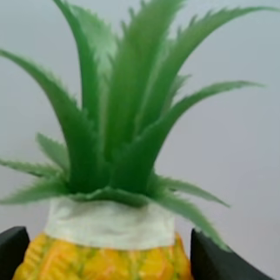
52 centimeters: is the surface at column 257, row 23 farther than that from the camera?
nope
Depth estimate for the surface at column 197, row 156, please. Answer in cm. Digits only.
33.1
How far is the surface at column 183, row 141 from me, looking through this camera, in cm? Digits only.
32.3
